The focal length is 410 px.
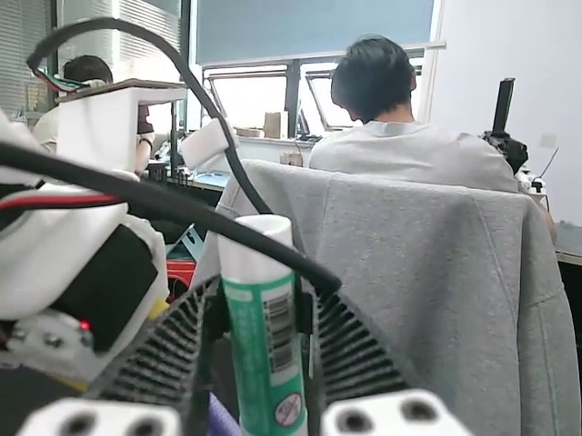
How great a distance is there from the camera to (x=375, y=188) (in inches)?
22.66

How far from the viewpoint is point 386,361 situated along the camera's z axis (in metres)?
0.090

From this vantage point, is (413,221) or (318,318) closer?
(318,318)

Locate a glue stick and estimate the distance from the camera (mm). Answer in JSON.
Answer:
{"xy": [265, 355], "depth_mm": 120}

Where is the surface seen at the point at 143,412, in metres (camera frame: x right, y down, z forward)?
(-0.027, 0.034, 0.071)

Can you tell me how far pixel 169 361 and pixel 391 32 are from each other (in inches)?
104.59

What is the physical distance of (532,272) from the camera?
49.7 centimetres

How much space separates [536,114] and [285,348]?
226.8cm

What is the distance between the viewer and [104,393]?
0.080 meters

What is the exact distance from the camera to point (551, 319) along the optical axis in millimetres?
489

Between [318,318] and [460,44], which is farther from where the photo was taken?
[460,44]

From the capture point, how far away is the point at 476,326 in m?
0.502

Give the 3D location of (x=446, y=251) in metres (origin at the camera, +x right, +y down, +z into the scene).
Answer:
(0.188, 0.042, 0.524)

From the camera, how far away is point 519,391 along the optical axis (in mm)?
477

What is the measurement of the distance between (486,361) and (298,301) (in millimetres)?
457

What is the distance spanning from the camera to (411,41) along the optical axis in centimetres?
235.8

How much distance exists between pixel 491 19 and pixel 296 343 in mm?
2405

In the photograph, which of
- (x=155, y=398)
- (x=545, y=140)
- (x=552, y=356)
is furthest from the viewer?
(x=545, y=140)
